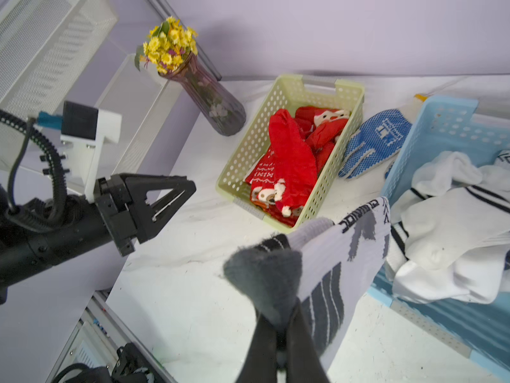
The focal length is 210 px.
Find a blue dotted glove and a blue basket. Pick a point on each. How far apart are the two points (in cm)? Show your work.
Blue dotted glove: at (375, 142), depth ≈ 43.0 cm
Blue basket: at (451, 107), depth ≈ 32.5 cm
Difference across the image ≈ 7.5 cm
Depth difference = 43.0 - 32.5 = 10.5 cm
Straight-line distance = √(difference across the image² + depth difference²) = √(7.5² + 10.5²) = 12.9 cm
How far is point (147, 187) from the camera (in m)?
0.242
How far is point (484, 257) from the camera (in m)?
0.262
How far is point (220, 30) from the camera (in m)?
0.591
